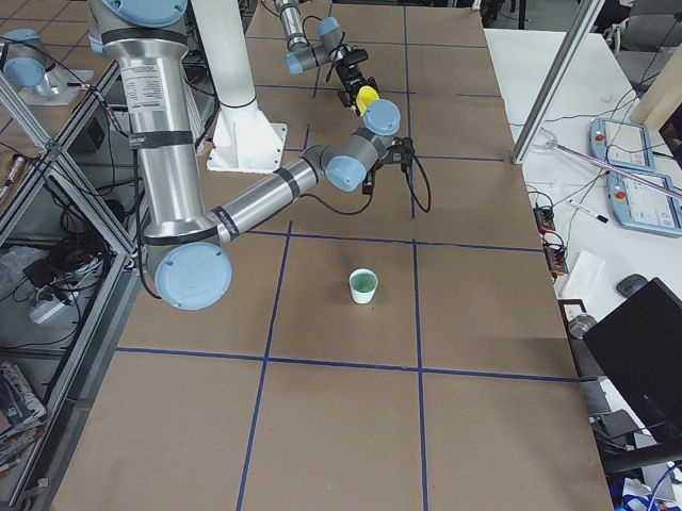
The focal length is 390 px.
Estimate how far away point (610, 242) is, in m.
1.37
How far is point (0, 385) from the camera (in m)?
1.57
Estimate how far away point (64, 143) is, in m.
1.61
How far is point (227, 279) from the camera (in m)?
0.66
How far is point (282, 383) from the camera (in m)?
0.98
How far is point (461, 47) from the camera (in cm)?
193.1
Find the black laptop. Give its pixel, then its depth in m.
(638, 345), 0.826 m
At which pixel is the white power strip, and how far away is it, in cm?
(38, 310), 186.9 cm
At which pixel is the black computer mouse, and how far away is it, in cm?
(631, 283), 123.0 cm
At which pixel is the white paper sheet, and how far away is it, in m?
(583, 281), 1.262 m
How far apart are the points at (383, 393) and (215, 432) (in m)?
0.41
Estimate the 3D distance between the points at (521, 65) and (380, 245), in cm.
146.1
